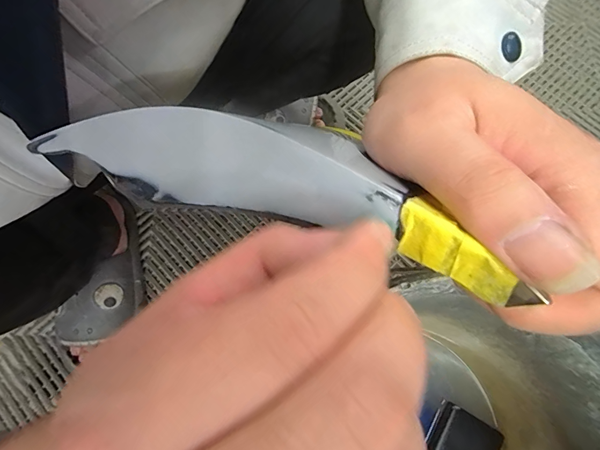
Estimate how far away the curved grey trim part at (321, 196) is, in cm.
13.8
